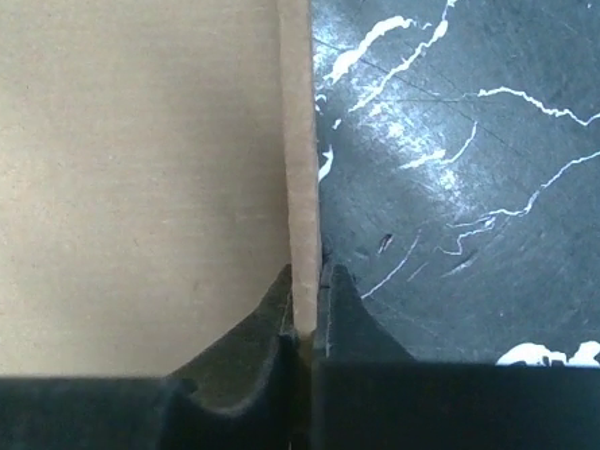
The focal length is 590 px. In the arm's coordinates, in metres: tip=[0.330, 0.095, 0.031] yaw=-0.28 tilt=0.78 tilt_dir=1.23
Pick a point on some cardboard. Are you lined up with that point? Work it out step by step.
Cardboard: at (31, 218)
Where the gripper would land if lowered straight down: (312, 266)
Offset right in the image ≈ -0.074 m
Offset up in the image ≈ 0.015 m
Image right, in the arm's axes = (cos(yaw), sin(yaw)) = (cos(-0.28), sin(-0.28)) = (0.961, -0.276)
Image up, in the arm's axes = (-sin(yaw), cos(yaw)) = (0.276, 0.961)
Move = offset right × image right + offset up × image up = -0.074 × (0.961, -0.276) + 0.015 × (0.276, 0.961) = (-0.067, 0.035) m
Goal = tip + move = (0.330, 0.095) + (-0.067, 0.035) = (0.263, 0.130) m
Distance to move = √((-0.067)² + 0.035²) = 0.076 m
Lined up (within 0.02 m)? 0.076 ≥ 0.02, so no
